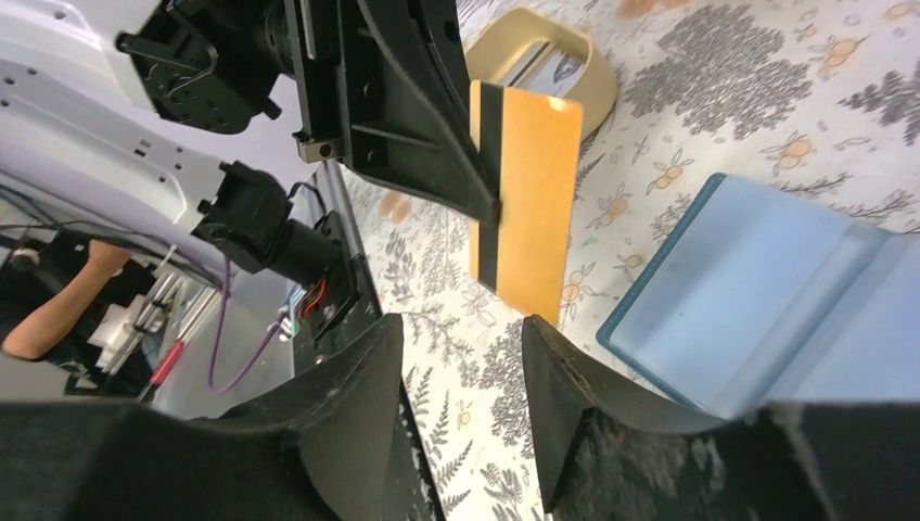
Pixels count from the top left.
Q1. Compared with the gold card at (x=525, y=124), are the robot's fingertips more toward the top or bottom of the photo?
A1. bottom

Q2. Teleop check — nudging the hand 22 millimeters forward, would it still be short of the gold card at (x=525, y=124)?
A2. yes

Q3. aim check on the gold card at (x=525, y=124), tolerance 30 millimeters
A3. no

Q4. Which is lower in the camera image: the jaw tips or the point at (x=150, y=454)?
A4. the point at (x=150, y=454)

